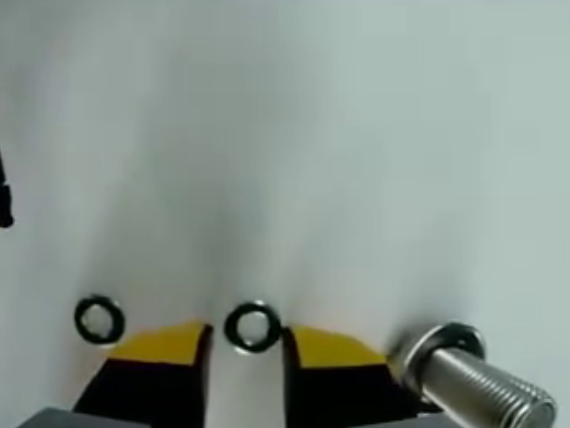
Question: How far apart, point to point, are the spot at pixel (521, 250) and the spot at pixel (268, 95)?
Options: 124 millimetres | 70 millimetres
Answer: 124 millimetres

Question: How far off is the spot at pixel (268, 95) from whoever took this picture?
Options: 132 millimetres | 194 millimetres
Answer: 132 millimetres

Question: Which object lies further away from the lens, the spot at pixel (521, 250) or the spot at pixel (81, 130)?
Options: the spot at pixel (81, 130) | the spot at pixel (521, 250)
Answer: the spot at pixel (521, 250)

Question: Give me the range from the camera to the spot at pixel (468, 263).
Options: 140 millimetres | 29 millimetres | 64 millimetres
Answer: 140 millimetres

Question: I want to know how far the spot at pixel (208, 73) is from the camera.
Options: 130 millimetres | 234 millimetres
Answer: 130 millimetres

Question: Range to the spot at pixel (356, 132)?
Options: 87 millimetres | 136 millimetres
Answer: 136 millimetres

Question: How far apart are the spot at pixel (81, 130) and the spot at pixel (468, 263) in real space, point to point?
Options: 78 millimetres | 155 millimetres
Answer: 155 millimetres

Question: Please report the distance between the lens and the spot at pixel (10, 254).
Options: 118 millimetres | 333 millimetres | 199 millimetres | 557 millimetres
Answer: 118 millimetres

